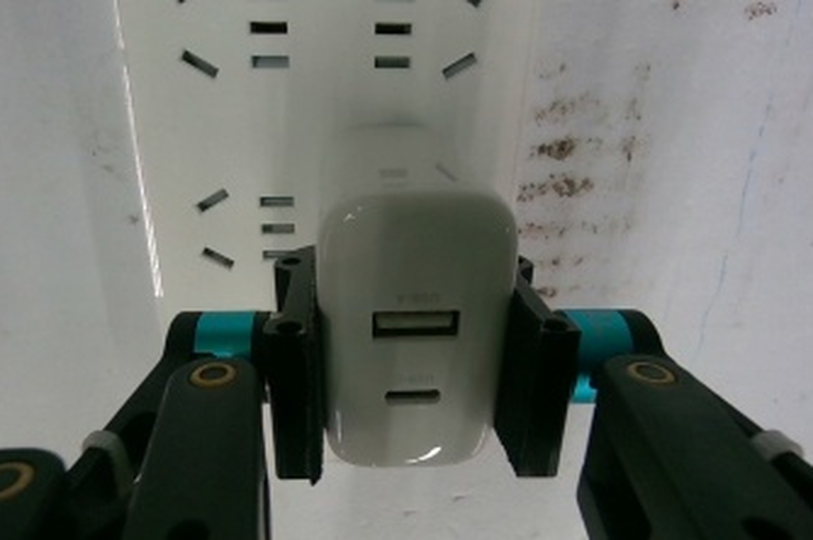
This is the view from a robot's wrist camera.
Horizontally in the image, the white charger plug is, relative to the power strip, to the right.
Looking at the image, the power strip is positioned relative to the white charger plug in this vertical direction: up.
